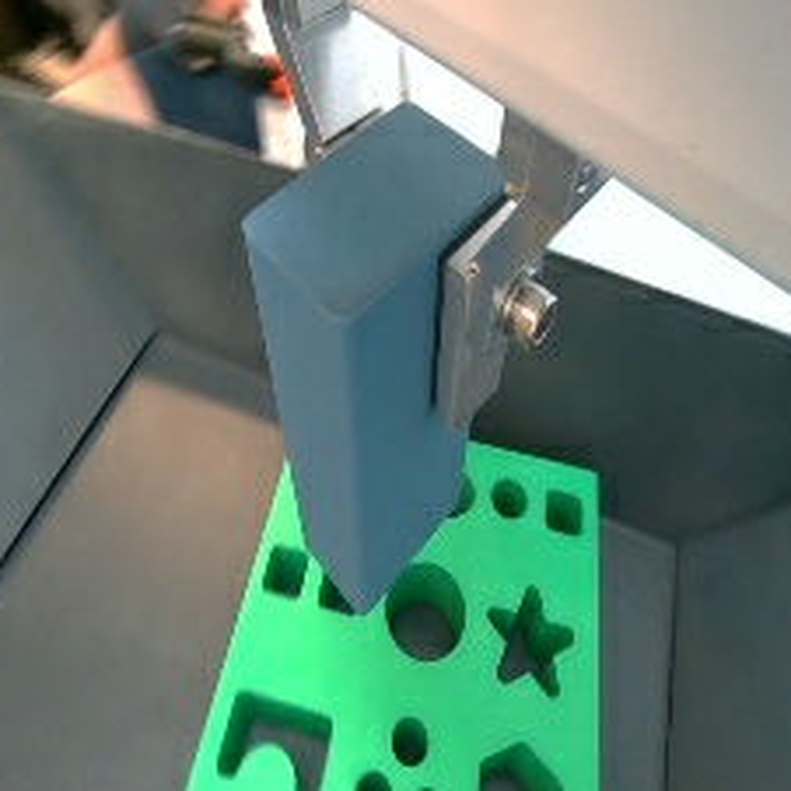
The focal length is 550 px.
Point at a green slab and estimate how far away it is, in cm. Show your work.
Pixel: (271, 663)
Edges: (225, 666), (596, 666)
Apparent size = 596 - 225 = 371 px
Physical size ~ 23.2 cm
Depth = focal length * physical size / apparent size = 550 * 23.2 / 371 = 34.4 cm
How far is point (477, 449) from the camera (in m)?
0.416
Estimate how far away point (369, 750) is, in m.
0.319
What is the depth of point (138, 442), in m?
0.475
